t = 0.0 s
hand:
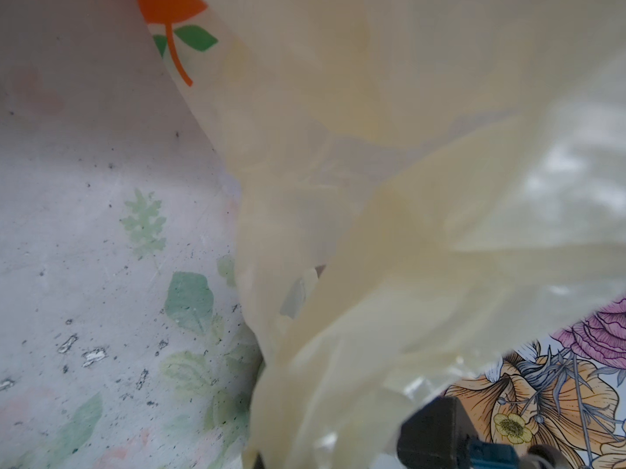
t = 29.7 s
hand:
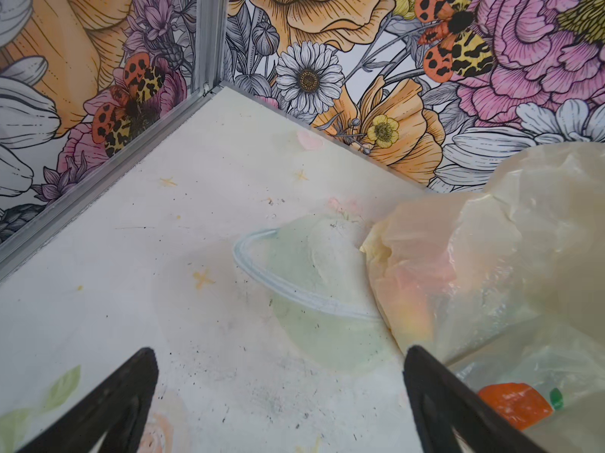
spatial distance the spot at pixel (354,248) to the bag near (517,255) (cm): 17.3
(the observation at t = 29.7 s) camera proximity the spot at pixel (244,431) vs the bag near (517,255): spot at pixel (244,431)
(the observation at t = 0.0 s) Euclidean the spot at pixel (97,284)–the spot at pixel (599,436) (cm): 86.3
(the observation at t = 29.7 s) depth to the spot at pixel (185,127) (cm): 38.1
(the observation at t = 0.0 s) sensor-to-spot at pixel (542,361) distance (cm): 64.6
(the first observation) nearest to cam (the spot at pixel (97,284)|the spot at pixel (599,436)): spot at pixel (97,284)
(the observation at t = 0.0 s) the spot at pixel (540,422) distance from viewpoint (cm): 64.8
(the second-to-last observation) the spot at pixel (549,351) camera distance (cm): 64.1
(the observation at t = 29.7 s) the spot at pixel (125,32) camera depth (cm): 29.0
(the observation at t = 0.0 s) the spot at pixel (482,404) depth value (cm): 70.6
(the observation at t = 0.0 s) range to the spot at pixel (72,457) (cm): 15.7
